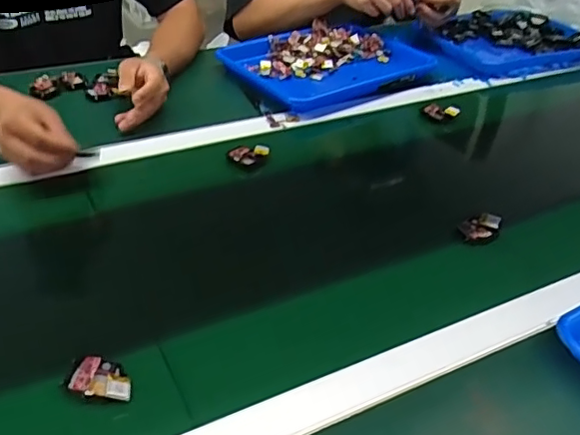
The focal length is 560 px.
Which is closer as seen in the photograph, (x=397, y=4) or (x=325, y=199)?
(x=397, y=4)

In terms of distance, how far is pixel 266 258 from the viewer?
1483 mm

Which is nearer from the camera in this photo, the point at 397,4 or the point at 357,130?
the point at 397,4

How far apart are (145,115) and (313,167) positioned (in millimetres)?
719

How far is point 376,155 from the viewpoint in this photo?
1426mm

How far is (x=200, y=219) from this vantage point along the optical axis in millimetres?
1434

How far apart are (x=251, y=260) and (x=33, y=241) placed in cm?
53.9

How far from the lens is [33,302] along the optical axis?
1.265 metres

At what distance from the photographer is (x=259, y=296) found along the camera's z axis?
149.9 centimetres

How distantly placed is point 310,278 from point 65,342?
2.063ft

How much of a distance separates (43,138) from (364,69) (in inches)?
22.77

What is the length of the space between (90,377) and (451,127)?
66.7 cm

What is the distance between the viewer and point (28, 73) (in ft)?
2.789

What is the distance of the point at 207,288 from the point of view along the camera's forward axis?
58.49 inches

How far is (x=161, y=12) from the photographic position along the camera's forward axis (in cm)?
100.5

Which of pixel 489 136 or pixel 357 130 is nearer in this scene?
pixel 357 130

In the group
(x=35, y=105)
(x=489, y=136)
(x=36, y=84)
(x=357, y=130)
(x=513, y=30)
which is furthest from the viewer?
(x=489, y=136)

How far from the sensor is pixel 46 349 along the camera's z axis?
51.01 inches

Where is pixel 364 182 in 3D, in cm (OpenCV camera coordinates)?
(19.0, -9.0, 145.1)

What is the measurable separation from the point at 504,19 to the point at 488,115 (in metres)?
1.310

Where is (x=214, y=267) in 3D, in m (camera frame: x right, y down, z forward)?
(-0.201, 0.133, 1.484)

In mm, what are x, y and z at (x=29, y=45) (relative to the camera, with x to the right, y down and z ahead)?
(-456, -302, 963)

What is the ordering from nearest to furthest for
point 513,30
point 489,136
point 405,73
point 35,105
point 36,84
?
point 35,105 < point 36,84 < point 405,73 < point 513,30 < point 489,136
